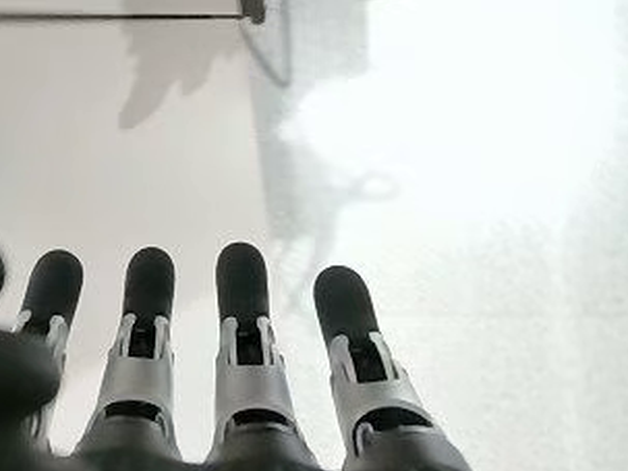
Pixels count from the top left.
1. the depth at the spot at pixel (x=419, y=65) (mm)?
around 616 mm
2. I'm trying to tell which is farther from the camera, the spot at pixel (x=237, y=189) or the spot at pixel (x=531, y=185).
the spot at pixel (x=531, y=185)
3. Tell me the distance from the camera to the spot at pixel (x=546, y=449). Answer in mm.
around 730 mm
4. Looking at this photo, what's the depth of the spot at pixel (x=115, y=160) (mm)?
around 290 mm
5. Find the depth of the spot at pixel (x=94, y=191). Answer in mm.
around 267 mm
6. Next, the distance between the spot at pixel (x=94, y=191) and the spot at pixel (x=115, y=160). Answer in mm.
around 28 mm
